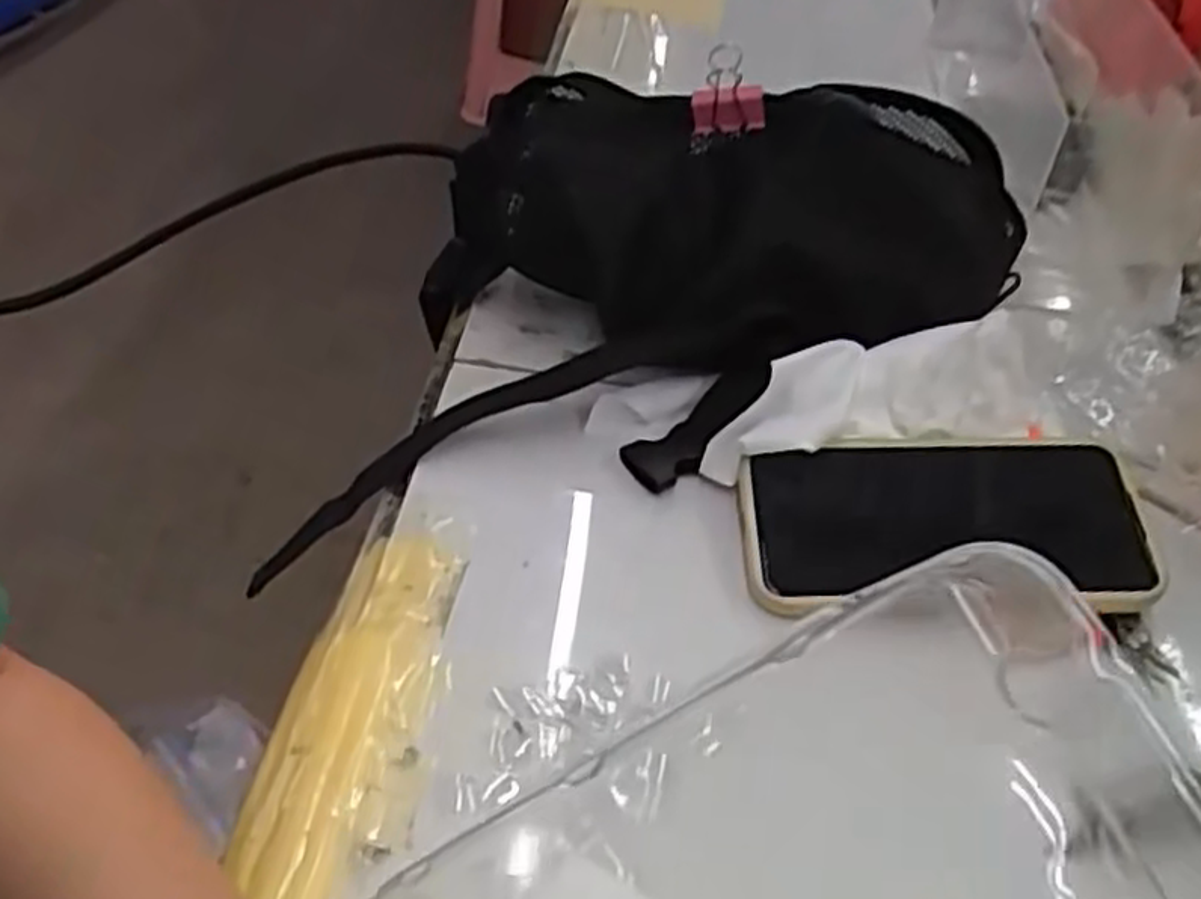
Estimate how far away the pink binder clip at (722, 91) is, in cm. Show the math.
Edges: (720, 43), (719, 140)
Actual size ≈ 4.4 cm
Size in the image = √((720 - 719)² + (140 - 43)²) = 97 px
Focal length ≈ 1050 px
Depth = focal length · actual size / size in the image = 1050 · 4.4 / 97 = 47.6 cm
